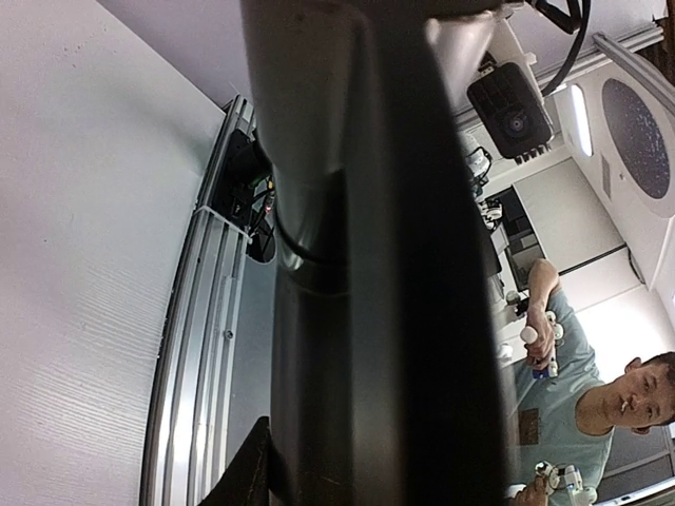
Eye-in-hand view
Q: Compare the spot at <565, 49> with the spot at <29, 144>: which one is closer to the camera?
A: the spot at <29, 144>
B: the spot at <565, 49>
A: A: the spot at <29, 144>
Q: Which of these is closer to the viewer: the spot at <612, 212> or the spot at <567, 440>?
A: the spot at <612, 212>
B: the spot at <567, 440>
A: B: the spot at <567, 440>
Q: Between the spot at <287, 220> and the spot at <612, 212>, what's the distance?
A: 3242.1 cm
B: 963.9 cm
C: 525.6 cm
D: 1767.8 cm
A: C: 525.6 cm
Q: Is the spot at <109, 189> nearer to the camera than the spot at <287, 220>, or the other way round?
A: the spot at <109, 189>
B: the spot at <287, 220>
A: B: the spot at <287, 220>
